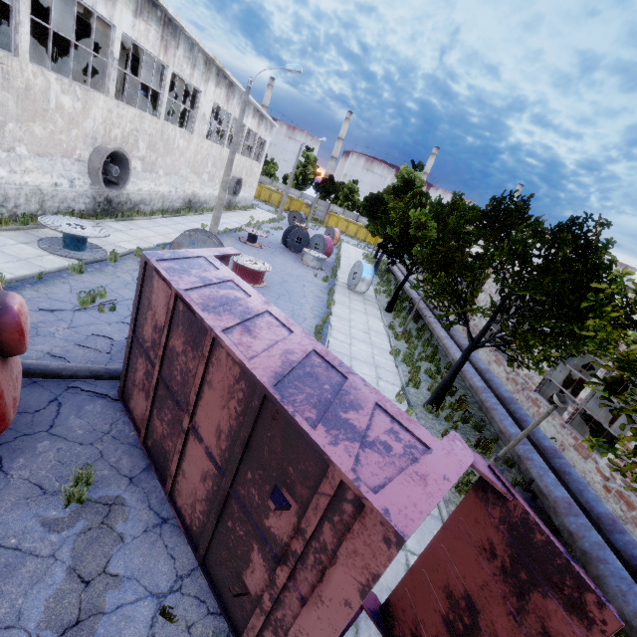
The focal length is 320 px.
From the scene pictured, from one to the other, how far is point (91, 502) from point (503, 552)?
5.38 metres

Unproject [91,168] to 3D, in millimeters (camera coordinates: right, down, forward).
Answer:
(-10220, -6731, 14312)

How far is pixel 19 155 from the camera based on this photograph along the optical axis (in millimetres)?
11312

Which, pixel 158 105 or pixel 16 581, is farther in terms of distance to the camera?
pixel 158 105

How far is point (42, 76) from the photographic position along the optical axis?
11.1 m

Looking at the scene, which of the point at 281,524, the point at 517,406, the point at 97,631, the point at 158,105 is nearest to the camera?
the point at 281,524

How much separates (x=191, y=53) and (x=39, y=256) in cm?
1550

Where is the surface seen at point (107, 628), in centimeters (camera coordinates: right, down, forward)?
(-237, 348, 358)

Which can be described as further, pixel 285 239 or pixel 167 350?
pixel 285 239

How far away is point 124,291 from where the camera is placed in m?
10.4

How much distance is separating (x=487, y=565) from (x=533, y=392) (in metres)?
11.8

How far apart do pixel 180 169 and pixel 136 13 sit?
8.70 m

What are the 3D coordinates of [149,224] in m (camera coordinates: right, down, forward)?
(-9.65, -5.38, 18.22)

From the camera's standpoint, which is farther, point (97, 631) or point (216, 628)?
point (216, 628)

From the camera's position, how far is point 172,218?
70.2 ft

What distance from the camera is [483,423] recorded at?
11289 millimetres

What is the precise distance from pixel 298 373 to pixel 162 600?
10.9 feet

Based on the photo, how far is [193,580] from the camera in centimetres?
425

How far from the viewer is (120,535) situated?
4398 mm

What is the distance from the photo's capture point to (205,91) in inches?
832

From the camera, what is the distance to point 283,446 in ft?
10.5

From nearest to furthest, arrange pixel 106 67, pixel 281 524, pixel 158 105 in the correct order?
pixel 281 524 < pixel 106 67 < pixel 158 105

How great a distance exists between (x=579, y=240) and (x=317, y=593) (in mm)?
8936
